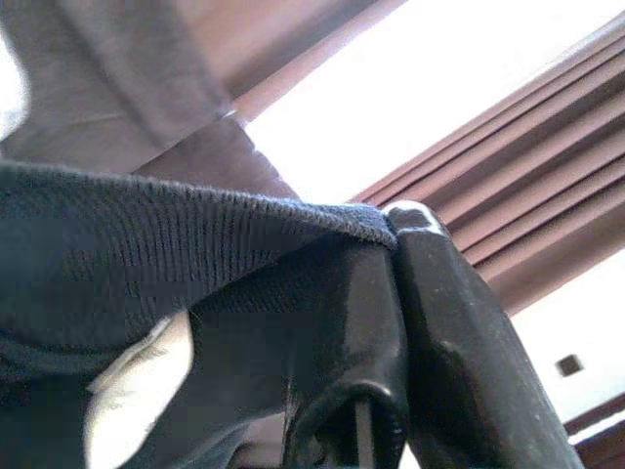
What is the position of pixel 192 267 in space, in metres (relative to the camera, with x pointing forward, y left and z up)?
(0.077, 0.024, -0.007)

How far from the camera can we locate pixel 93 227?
7.0 cm

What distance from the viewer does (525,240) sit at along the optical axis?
3.733 feet

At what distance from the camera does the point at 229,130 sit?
0.91 metres

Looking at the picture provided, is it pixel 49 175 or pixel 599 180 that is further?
pixel 599 180

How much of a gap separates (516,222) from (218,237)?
1197 millimetres

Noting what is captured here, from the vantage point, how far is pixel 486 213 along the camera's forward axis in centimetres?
113.1

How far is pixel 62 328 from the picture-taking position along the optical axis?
8.3 centimetres

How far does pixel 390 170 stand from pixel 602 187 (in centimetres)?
57.0

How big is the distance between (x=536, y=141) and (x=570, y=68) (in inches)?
7.65

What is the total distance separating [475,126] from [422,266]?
1.13 m

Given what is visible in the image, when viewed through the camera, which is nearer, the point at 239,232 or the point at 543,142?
the point at 239,232

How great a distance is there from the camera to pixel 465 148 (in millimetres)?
1087

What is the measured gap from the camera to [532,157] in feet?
3.53

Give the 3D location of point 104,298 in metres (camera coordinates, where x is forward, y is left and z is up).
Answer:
(0.081, 0.043, -0.014)

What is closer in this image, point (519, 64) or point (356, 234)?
point (356, 234)

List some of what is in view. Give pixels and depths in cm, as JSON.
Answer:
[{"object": "dark knit garment", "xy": [145, 264], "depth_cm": 7.5}]

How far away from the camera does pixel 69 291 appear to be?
7.9 cm
